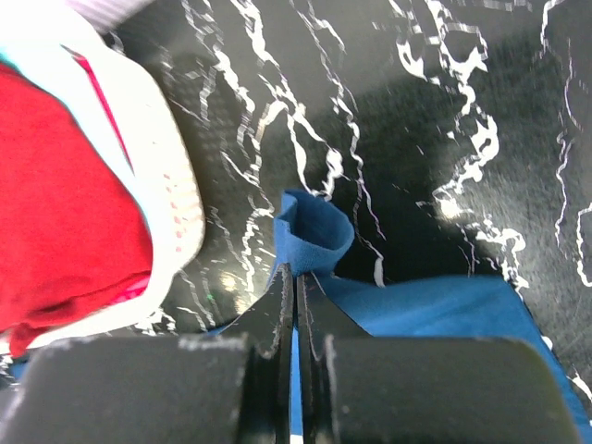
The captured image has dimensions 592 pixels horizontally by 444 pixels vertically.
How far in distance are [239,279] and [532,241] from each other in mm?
236

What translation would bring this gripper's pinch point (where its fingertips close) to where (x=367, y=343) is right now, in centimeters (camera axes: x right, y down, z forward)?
(0.8, -0.8, -11.5)

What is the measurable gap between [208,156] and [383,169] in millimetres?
151

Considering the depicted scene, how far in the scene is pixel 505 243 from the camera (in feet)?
0.832

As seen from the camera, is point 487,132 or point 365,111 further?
point 365,111

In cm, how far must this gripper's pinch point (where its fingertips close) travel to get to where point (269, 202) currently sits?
16.4

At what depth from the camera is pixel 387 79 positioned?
0.840 ft

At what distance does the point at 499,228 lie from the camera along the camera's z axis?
25.3 cm

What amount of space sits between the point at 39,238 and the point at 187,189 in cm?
16.0

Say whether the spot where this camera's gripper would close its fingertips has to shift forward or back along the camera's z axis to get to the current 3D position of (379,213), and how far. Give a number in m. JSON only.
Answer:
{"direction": "forward", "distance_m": 0.129}

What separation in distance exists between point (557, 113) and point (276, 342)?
248 mm

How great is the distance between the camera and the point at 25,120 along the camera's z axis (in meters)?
0.290

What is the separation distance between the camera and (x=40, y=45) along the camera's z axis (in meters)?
0.271

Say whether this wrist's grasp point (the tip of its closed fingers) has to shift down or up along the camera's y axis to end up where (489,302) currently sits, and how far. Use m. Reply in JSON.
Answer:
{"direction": "down", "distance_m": 0.032}

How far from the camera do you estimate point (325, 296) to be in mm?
105

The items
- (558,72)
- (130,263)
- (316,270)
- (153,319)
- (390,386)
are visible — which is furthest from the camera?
(153,319)

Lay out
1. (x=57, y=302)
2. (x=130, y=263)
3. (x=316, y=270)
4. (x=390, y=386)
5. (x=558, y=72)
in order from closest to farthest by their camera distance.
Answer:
(x=390, y=386), (x=316, y=270), (x=558, y=72), (x=130, y=263), (x=57, y=302)

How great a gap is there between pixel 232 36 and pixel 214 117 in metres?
0.065

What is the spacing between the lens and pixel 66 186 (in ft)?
0.999

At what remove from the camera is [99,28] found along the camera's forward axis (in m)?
0.317

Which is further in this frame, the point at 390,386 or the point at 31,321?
the point at 31,321

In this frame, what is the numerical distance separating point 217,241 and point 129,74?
0.155 meters

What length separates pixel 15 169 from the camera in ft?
1.038

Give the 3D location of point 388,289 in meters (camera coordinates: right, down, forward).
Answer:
(0.061, 0.043, 0.249)

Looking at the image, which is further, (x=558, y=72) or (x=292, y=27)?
(x=292, y=27)

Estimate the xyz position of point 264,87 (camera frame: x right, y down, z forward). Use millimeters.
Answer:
(-28, -110, 287)

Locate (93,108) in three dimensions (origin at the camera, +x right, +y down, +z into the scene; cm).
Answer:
(-16.8, -9.5, 29.2)
